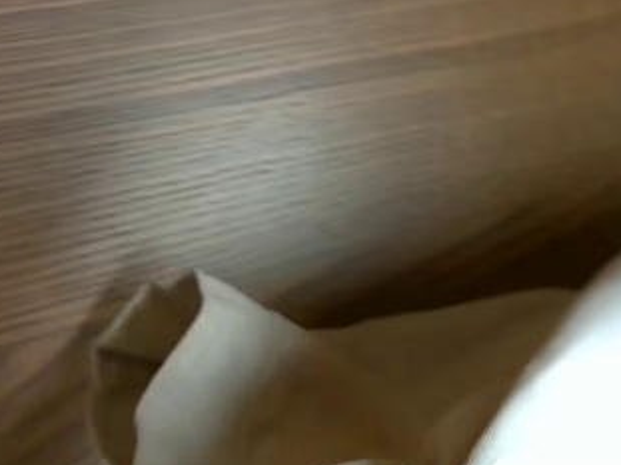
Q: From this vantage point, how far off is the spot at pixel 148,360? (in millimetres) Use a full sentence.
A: The range from the camera to the spot at pixel 148,360 is 303 millimetres.
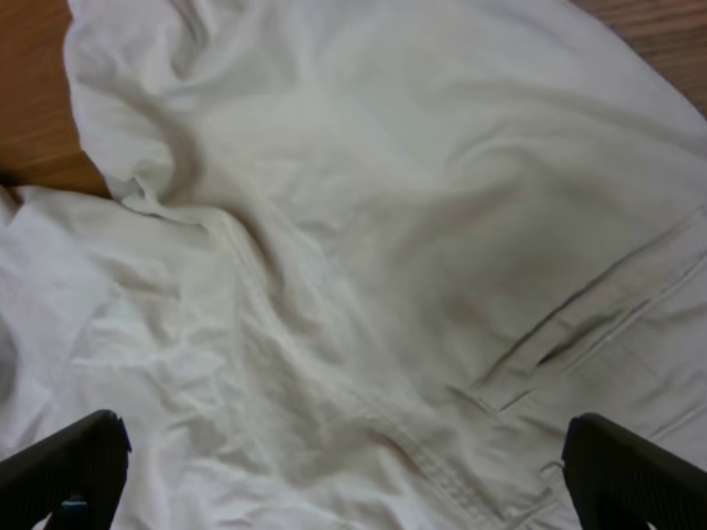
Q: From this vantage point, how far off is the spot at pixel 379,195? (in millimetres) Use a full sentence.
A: The range from the camera to the spot at pixel 379,195 is 278 millimetres.
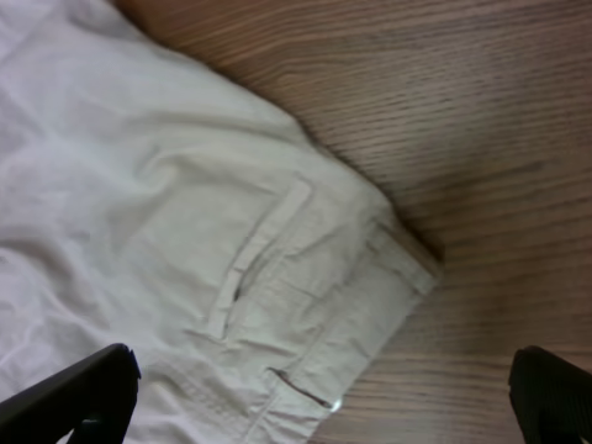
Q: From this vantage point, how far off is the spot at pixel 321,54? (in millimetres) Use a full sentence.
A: The range from the camera to the spot at pixel 321,54 is 262 millimetres.
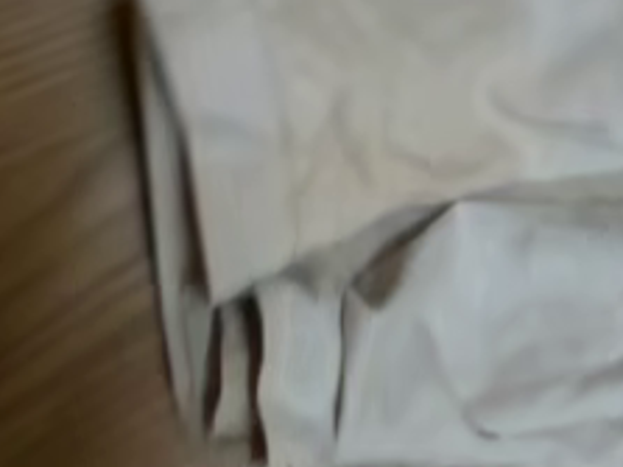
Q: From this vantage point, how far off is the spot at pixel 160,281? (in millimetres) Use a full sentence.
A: The range from the camera to the spot at pixel 160,281 is 295 millimetres.
